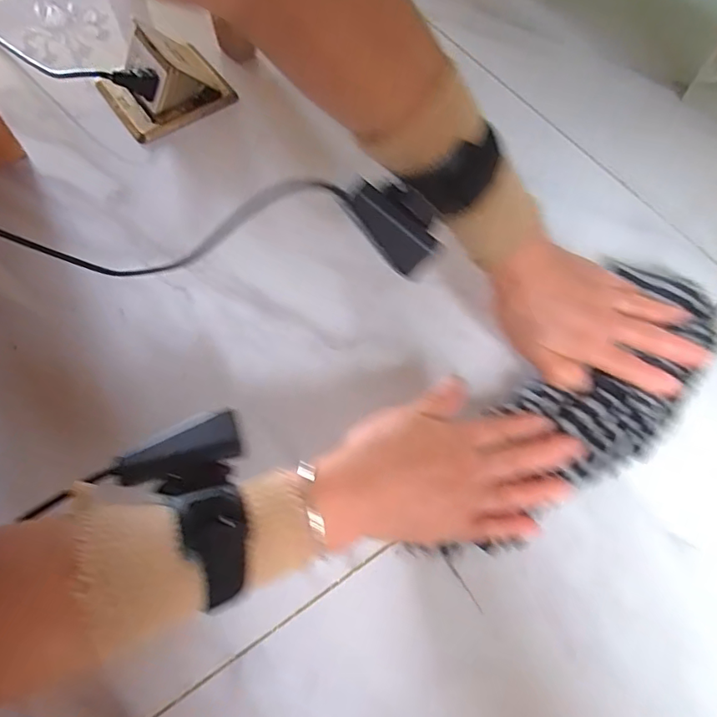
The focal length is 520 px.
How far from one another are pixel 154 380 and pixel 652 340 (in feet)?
1.241

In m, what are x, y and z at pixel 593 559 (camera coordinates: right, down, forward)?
(0.159, 0.136, 0.355)

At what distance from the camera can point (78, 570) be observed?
0.737 ft

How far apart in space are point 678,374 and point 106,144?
58.2 cm

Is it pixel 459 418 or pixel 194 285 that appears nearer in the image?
pixel 459 418

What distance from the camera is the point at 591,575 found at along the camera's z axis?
35.2cm

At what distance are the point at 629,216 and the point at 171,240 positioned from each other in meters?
0.411

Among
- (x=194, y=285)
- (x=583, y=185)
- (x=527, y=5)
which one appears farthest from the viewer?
(x=527, y=5)

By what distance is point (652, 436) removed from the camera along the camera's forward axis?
0.376 metres

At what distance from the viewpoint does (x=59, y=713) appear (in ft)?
0.969

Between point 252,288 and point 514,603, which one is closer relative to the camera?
point 514,603

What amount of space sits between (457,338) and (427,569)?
0.572 feet

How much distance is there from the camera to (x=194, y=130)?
20.17 inches

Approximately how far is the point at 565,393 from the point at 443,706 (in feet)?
0.724

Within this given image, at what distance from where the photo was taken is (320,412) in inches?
15.45

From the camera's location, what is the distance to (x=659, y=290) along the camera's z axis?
16.83 inches

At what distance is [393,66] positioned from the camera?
0.835 feet

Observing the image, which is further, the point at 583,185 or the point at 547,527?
the point at 583,185

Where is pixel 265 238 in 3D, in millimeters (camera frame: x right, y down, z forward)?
(-81, -105, 449)

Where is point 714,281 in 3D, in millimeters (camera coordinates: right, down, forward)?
(303, -65, 453)

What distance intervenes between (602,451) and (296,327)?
24.2 centimetres

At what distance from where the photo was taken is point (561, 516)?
360 mm

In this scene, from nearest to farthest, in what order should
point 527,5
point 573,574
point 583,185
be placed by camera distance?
point 573,574 → point 583,185 → point 527,5
